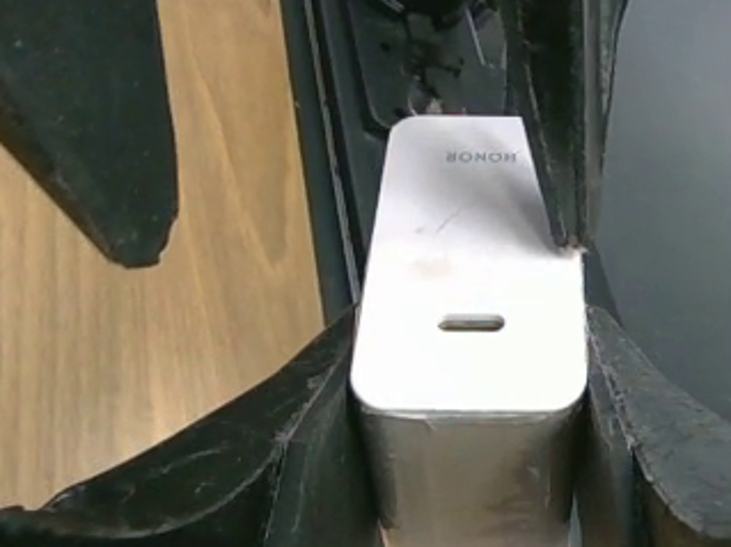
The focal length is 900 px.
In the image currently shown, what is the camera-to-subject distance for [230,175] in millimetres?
365

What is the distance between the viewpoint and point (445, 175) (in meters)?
0.132

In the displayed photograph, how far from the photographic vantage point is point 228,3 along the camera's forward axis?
16.19 inches

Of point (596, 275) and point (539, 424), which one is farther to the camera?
point (596, 275)

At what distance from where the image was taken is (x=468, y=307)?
4.52 inches

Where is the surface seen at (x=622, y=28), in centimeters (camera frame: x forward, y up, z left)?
(53.5, 15.3, -15.9)

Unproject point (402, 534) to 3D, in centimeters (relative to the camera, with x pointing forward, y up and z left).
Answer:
(12.9, -3.7, -0.5)

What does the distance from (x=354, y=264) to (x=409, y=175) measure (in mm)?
234

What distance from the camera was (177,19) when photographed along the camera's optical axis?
0.395 meters

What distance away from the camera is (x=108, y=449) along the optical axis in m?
0.294

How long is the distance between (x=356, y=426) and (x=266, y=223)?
25.0cm

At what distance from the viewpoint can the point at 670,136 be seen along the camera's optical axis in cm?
49.5

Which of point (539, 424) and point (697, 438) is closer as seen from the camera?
point (697, 438)

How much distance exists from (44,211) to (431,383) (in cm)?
24.9

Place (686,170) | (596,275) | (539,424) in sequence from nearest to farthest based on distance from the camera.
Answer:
1. (539,424)
2. (596,275)
3. (686,170)

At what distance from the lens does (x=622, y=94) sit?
0.497 meters

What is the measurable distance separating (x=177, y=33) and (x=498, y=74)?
0.527 feet

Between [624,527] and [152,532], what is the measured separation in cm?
4.3

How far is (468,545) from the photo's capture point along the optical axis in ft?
0.430

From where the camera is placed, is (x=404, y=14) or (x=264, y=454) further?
(x=404, y=14)

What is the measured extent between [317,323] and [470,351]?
237 mm

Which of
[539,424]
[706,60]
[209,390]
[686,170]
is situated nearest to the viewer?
[539,424]

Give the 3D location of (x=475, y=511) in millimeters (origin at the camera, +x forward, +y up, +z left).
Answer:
(123, -32, -15)
